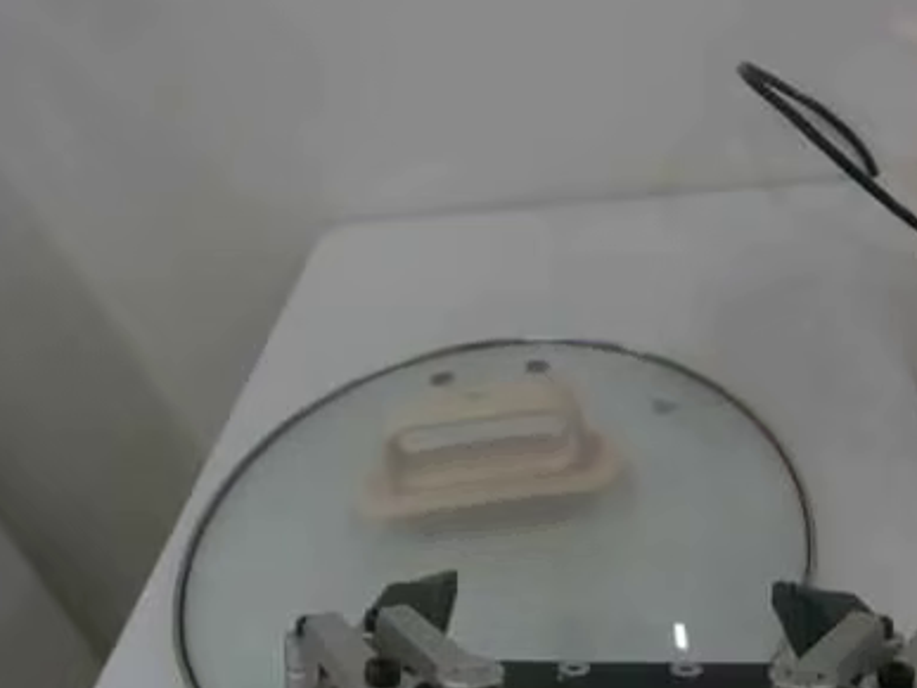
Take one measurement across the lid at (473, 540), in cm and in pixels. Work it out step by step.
True span ~ 28.5 cm
Opposite edges: (176, 621), (784, 456)
Apparent span = sqrt((784 - 176)**2 + (621 - 456)**2) = 630 px
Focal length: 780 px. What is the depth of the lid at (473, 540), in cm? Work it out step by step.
Distance from the camera = focal length * true span / apparent span = 780 * 28.5 / 630 = 35.3 cm
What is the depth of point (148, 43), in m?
0.542
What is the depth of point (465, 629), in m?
0.320
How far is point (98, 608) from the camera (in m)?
0.897
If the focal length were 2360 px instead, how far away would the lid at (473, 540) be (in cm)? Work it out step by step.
Distance from the camera = focal length * true span / apparent span = 2360 * 28.5 / 630 = 106.8 cm
